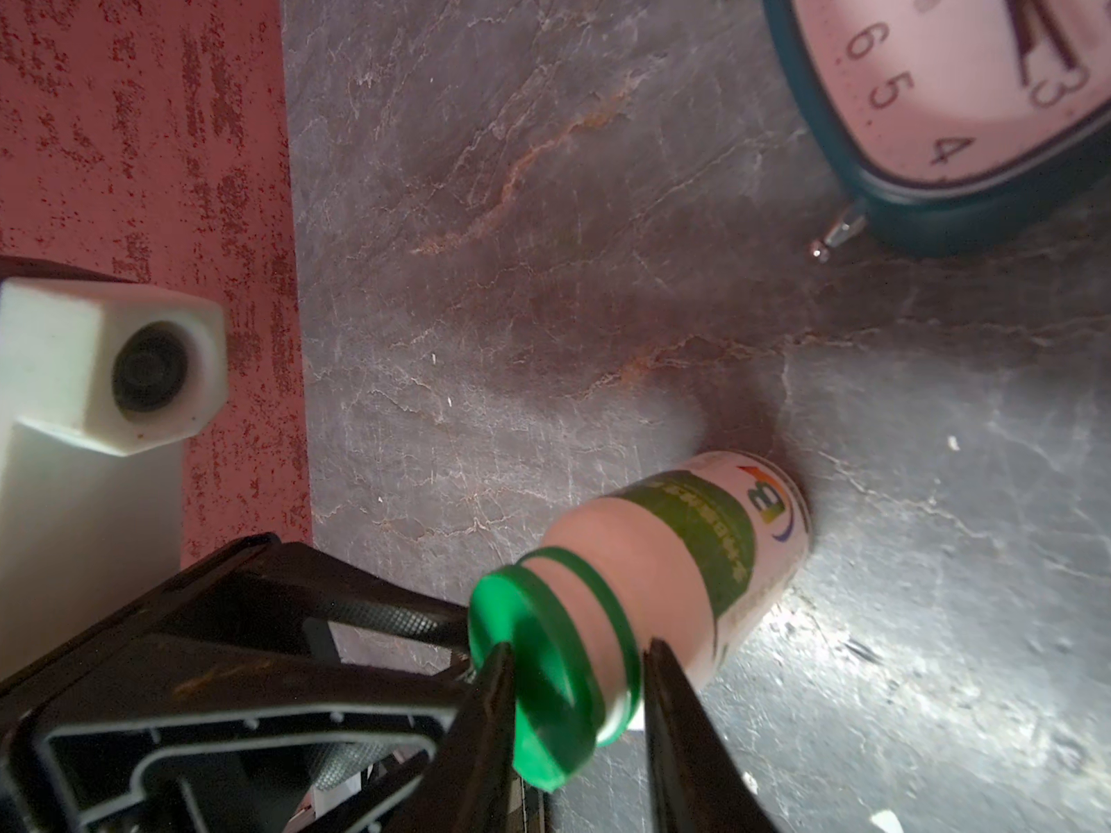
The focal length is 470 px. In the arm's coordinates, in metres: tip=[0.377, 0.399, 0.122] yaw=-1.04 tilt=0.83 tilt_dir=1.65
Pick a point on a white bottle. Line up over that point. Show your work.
White bottle: pixel (673, 559)
Going straight down, the gripper lands at: (569, 672)
Offset right in the image ≈ 0.004 m
Offset up in the image ≈ 0.014 m
Image right, in the arm's axes = (cos(yaw), sin(yaw)) = (cos(-1.04), sin(-1.04)) = (0.506, -0.862)
Image up, in the arm's axes = (-sin(yaw), cos(yaw)) = (0.862, 0.506)
Move = offset right × image right + offset up × image up = 0.004 × (0.506, -0.862) + 0.014 × (0.862, 0.506) = (0.014, 0.004) m
Target = tip + move = (0.377, 0.399) + (0.014, 0.004) = (0.391, 0.403) m
Distance to move = √(0.014² + 0.004²) = 0.015 m
Lined up before the move (within 0.02 m)? 0.015 < 0.02, so yes
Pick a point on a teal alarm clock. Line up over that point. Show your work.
Teal alarm clock: pixel (973, 105)
Going straight down, the gripper lands at: (569, 672)
Offset right in the image ≈ 0.049 m
Offset up in the image ≈ 0.102 m
Image right, in the arm's axes = (cos(yaw), sin(yaw)) = (cos(-1.04), sin(-1.04)) = (0.506, -0.862)
Image up, in the arm's axes = (-sin(yaw), cos(yaw)) = (0.862, 0.506)
Move = offset right × image right + offset up × image up = 0.049 × (0.506, -0.862) + 0.102 × (0.862, 0.506) = (0.113, 0.009) m
Target = tip + move = (0.377, 0.399) + (0.113, 0.009) = (0.490, 0.408) m
Distance to move = √(0.113² + 0.009²) = 0.113 m
Lined up before the move (within 0.02 m)? 0.113 ≥ 0.02, so no
